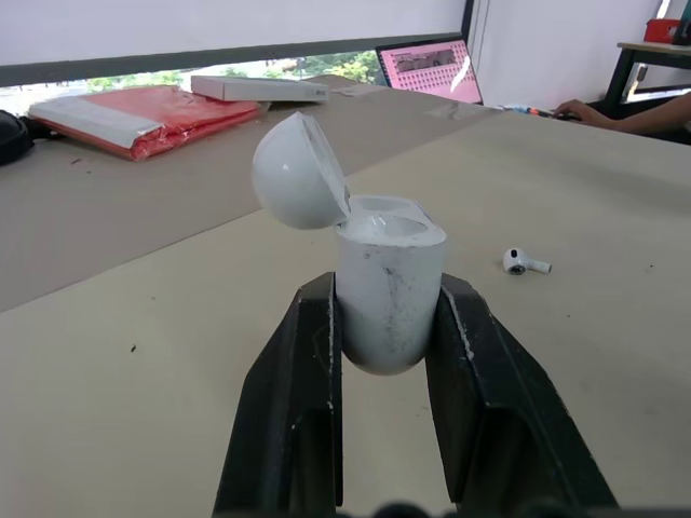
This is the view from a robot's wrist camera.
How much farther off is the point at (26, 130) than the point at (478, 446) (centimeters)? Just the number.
35.0
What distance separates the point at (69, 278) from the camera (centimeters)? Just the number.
23.5
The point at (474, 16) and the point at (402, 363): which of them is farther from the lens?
point at (474, 16)
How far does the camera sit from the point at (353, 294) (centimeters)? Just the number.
7.6
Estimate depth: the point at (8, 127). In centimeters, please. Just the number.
40.7
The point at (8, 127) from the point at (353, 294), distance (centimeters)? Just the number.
48.6
